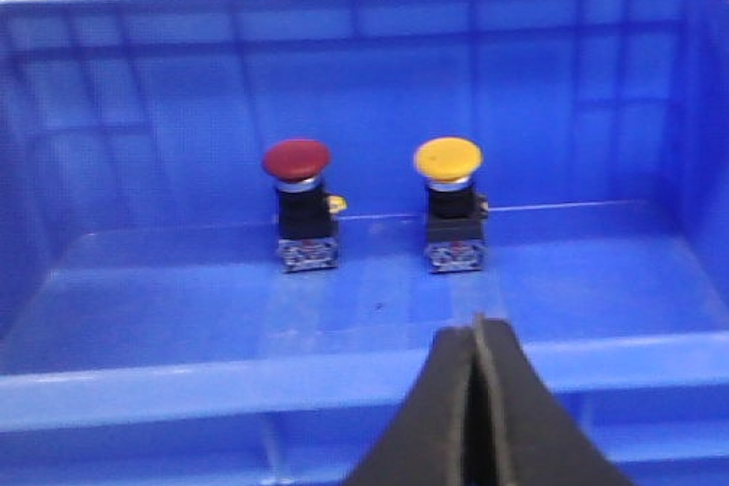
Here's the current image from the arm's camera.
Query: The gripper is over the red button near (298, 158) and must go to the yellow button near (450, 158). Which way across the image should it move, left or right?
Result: right
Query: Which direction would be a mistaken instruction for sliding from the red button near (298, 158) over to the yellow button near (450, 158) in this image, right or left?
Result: left
